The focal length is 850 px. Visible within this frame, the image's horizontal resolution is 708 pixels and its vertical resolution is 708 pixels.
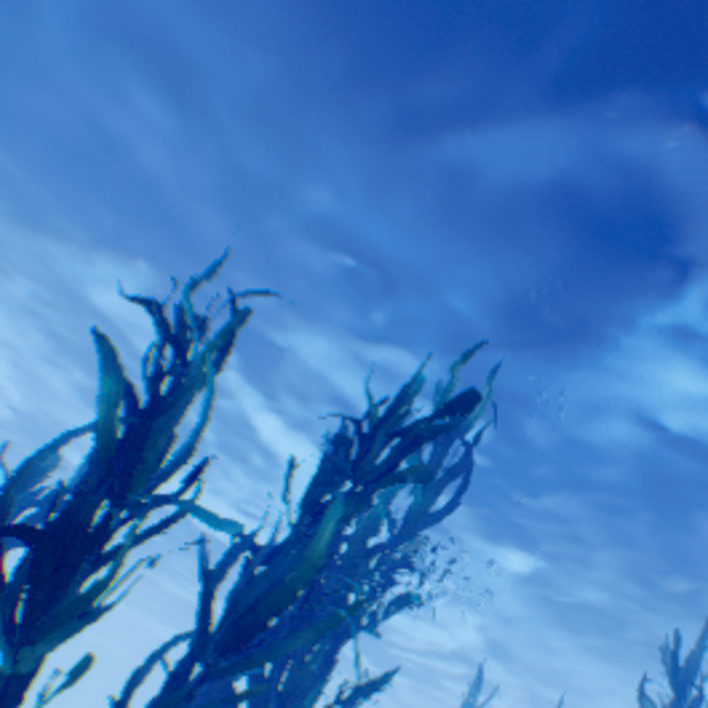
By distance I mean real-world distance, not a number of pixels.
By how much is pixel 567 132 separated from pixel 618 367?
3.70 meters

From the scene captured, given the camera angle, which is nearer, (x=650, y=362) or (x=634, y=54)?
(x=634, y=54)

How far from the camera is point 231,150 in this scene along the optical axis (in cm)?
1243

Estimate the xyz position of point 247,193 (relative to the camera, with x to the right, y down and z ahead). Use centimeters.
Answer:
(-131, -208, 1299)

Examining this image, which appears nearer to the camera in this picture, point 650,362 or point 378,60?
point 378,60

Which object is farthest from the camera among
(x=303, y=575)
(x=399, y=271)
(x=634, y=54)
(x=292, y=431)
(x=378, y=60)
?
(x=292, y=431)

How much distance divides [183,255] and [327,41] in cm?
600

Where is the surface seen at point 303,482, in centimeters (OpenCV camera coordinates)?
(-111, 317, 2108)

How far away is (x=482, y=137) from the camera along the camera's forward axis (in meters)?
9.84

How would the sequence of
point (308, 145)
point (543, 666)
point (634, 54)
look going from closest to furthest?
1. point (634, 54)
2. point (308, 145)
3. point (543, 666)

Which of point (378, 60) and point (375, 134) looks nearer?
point (378, 60)

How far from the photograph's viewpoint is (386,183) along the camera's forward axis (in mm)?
11257

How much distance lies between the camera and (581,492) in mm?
14791

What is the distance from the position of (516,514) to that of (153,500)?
1336 cm

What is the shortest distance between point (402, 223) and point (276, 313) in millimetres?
4155

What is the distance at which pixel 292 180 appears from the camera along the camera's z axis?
40.1 ft

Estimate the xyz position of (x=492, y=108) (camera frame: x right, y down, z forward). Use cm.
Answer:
(153, -251, 945)

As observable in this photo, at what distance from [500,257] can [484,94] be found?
2.33 meters

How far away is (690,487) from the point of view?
507 inches

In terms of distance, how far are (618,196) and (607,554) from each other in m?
9.14

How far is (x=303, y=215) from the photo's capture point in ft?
41.6

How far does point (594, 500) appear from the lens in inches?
582

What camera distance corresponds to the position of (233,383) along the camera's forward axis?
60.3 ft
